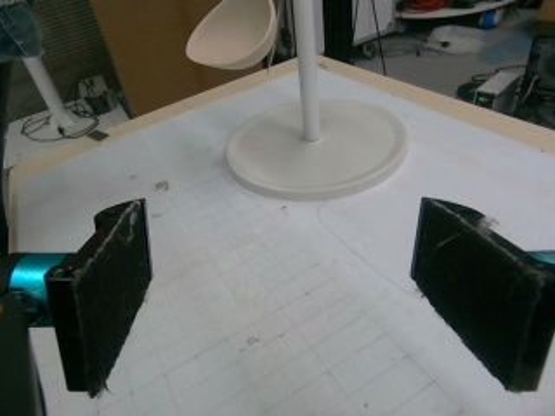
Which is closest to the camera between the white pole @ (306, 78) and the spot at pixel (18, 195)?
the white pole @ (306, 78)
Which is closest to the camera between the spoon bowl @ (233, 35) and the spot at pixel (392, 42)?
the spoon bowl @ (233, 35)
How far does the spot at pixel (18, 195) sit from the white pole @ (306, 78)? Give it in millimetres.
398 mm
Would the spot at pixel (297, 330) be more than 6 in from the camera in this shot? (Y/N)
Y
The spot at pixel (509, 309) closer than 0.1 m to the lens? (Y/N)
Y
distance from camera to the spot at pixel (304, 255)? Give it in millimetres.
324 mm
